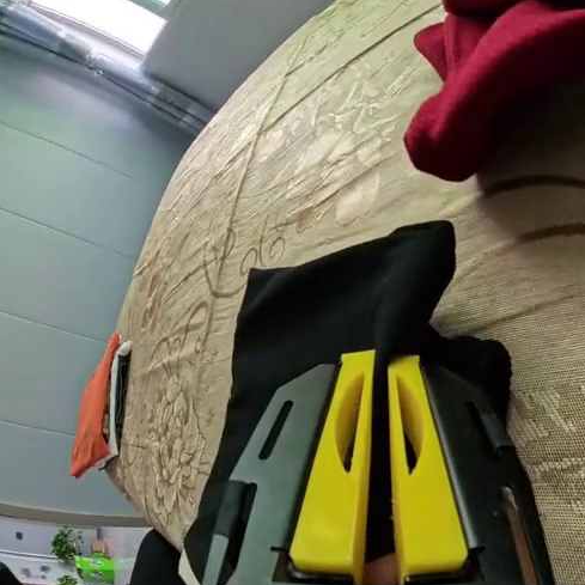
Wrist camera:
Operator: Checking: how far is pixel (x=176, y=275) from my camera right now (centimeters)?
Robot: 118.2 centimeters
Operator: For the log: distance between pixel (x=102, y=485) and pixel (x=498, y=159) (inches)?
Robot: 119.6 inches
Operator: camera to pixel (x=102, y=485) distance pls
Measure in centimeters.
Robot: 220.8 centimeters
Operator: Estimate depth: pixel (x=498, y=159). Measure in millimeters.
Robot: 315 millimeters
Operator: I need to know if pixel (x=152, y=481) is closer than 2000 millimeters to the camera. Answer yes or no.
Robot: yes
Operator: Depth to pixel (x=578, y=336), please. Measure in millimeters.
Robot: 188 millimeters
